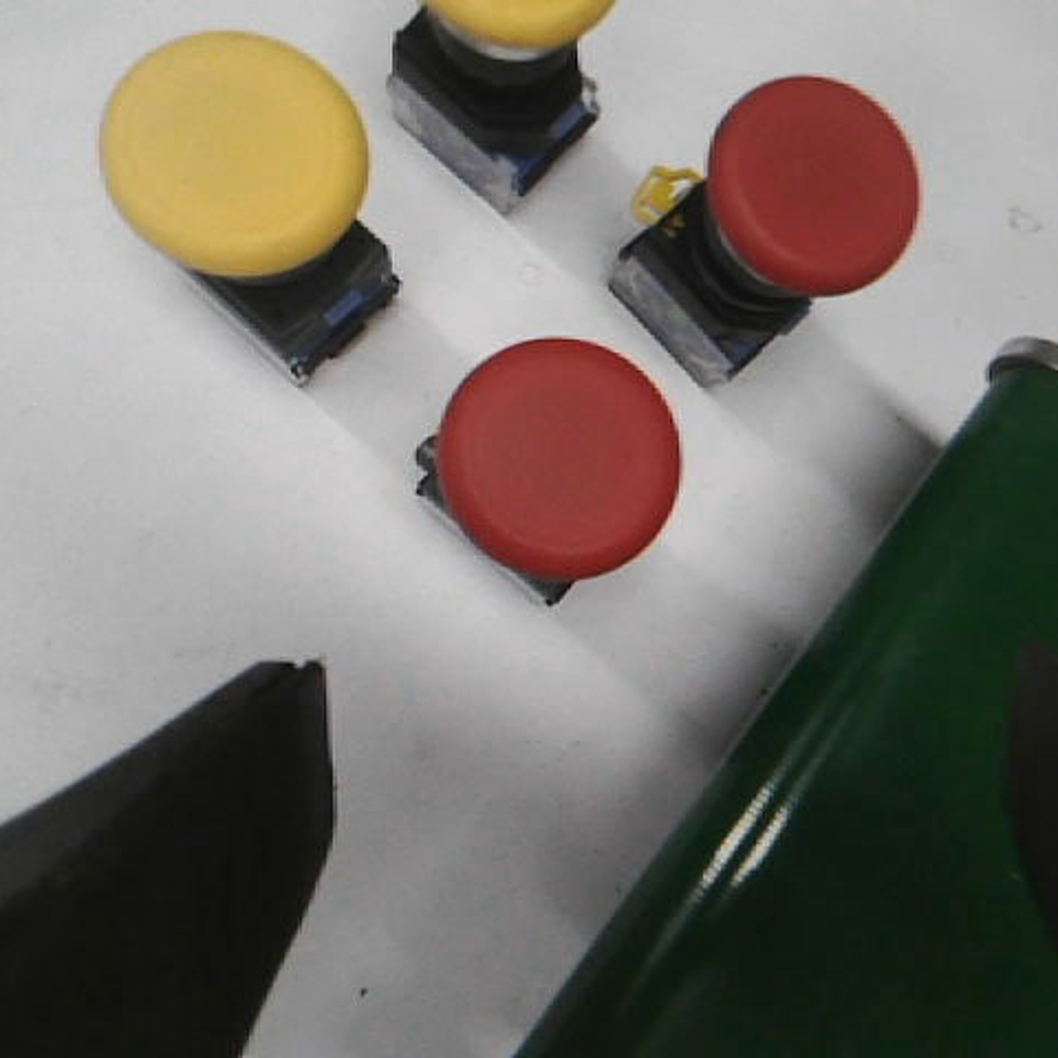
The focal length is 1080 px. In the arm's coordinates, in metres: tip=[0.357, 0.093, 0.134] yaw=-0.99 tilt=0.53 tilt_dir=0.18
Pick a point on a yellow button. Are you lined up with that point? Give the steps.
Yellow button: at (234, 148)
Spot straight below the gripper: (523, 705)
Gap right in the picture ≈ -0.056 m
Gap up in the picture ≈ 0.086 m
Picture right, in the arm's axes = (cos(yaw), sin(yaw)) = (cos(-0.99), sin(-0.99)) = (0.549, -0.836)
Picture up, in the arm's axes = (-sin(yaw), cos(yaw)) = (0.836, 0.549)
Move = gap right × picture right + gap up × picture up = -0.056 × (0.549, -0.836) + 0.086 × (0.836, 0.549) = (0.041, 0.094) m
New position = tip + move = (0.357, 0.093) + (0.041, 0.094) = (0.398, 0.187) m
Length of the move = √(0.041² + 0.094²) = 0.103 m
Lined up (within 0.02 m)? 0.103 ≥ 0.02, so no
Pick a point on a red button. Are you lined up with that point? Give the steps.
Red button: at (812, 170)
Spot straight below the gripper: (523, 705)
Gap right in the picture ≈ 0.035 m
Gap up in the picture ≈ 0.095 m
Picture right, in the arm's axes = (cos(yaw), sin(yaw)) = (cos(-0.99), sin(-0.99)) = (0.549, -0.836)
Picture up, in the arm's axes = (-sin(yaw), cos(yaw)) = (0.836, 0.549)
Move = gap right × picture right + gap up × picture up = 0.035 × (0.549, -0.836) + 0.095 × (0.836, 0.549) = (0.099, 0.023) m
New position = tip + move = (0.357, 0.093) + (0.099, 0.023) = (0.456, 0.116) m
Length of the move = √(0.099² + 0.023²) = 0.102 m
Lined up (within 0.02 m)? 0.102 ≥ 0.02, so no
